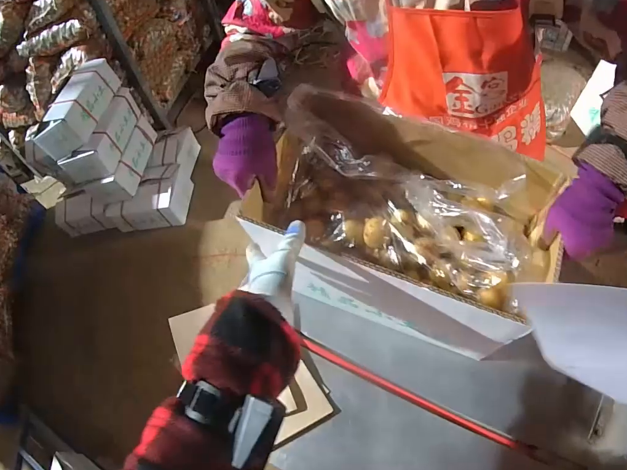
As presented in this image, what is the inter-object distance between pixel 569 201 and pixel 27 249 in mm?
2577

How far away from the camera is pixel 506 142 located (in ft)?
1.818

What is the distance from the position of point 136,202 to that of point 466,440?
1705 millimetres

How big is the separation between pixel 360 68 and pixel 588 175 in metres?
0.388

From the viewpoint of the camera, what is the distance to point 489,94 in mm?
450

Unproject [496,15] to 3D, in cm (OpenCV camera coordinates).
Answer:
(19.2, -26.5, 34.5)

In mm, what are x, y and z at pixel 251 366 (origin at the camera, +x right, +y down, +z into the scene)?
(-56, 113, 313)

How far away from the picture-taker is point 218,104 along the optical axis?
0.489 meters

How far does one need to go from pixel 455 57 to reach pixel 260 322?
386 mm

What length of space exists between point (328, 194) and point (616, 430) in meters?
0.721

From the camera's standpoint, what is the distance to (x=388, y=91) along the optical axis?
53.4 centimetres

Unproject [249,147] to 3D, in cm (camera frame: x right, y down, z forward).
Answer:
(-8.7, -12.0, 49.8)

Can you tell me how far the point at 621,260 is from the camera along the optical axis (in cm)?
142.3

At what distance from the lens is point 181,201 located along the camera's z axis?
5.764 feet

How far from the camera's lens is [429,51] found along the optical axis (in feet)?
1.396

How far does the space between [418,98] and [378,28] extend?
125mm

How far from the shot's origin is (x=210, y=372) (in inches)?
12.38

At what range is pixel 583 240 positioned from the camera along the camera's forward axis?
382 mm
